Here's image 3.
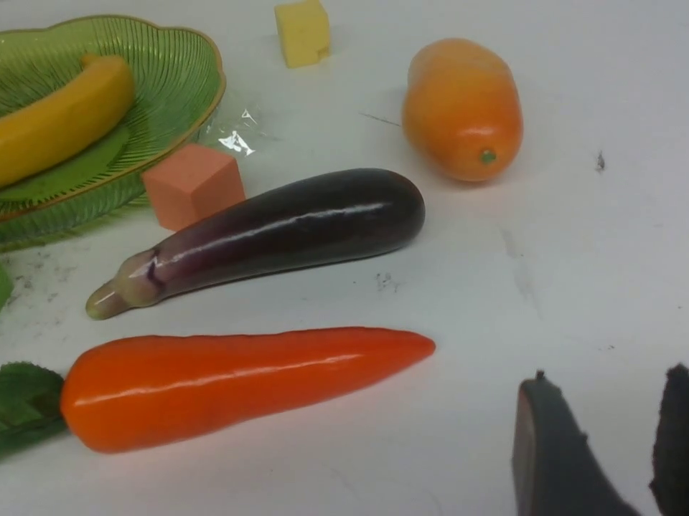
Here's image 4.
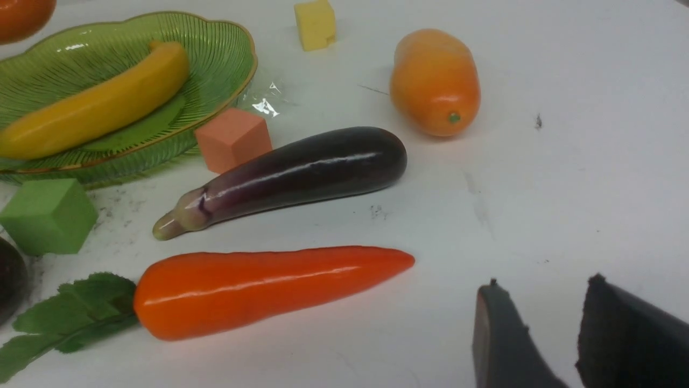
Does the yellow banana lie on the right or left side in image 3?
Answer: left
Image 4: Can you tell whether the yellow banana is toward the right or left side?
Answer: left
